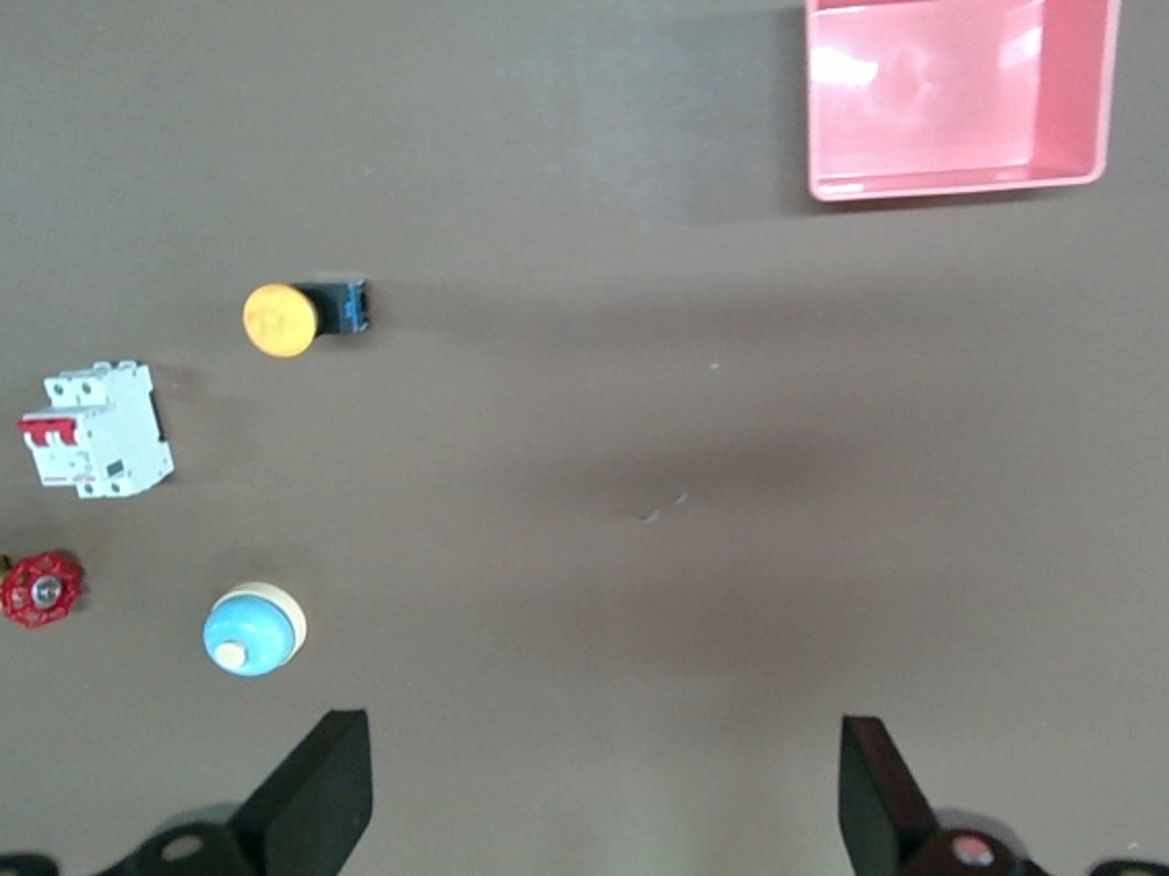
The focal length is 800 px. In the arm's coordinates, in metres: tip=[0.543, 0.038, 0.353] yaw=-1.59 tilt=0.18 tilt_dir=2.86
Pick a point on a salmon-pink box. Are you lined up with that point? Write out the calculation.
Salmon-pink box: pixel (963, 71)
Spot straight below the gripper: (669, 378)
Error right in the picture ~ 0.166 m
Error up in the picture ~ 0.176 m
Picture right, in the arm's axes = (cos(yaw), sin(yaw)) = (cos(-1.59), sin(-1.59)) = (-0.019, -1.000)
Picture up, in the arm's axes = (-sin(yaw), cos(yaw)) = (1.000, -0.019)
Move = error right * picture right + error up * picture up = 0.166 * (-0.019, -1.000) + 0.176 * (1.000, -0.019) = (0.173, -0.169) m
Goal = tip + move = (0.543, 0.038) + (0.173, -0.169) = (0.716, -0.131) m
Length of the move = sqrt(0.173**2 + (-0.169)**2) = 0.242 m
Lined up (within 0.02 m)? 0.242 >= 0.02, so no
